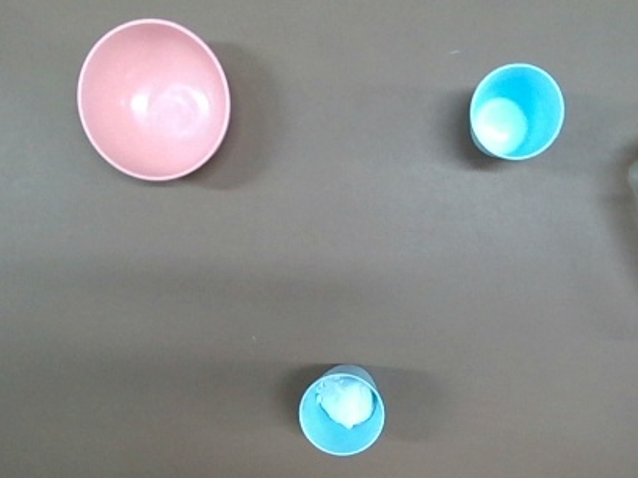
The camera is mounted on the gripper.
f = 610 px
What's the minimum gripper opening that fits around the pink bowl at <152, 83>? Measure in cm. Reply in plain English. The span of the pink bowl at <152, 83> from edge to edge is 13.2 cm.
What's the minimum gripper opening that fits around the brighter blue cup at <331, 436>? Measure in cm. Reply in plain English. The span of the brighter blue cup at <331, 436> from edge to edge is 8.4 cm.
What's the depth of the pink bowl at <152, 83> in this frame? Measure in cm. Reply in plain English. From the lens, the pink bowl at <152, 83> is about 55.3 cm away.
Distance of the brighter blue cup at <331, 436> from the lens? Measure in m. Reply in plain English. From the lens, the brighter blue cup at <331, 436> is about 0.604 m away.
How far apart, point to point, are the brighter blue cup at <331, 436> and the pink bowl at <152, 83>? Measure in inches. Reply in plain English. distance from the brighter blue cup at <331, 436> to the pink bowl at <152, 83> is roughly 14.6 in
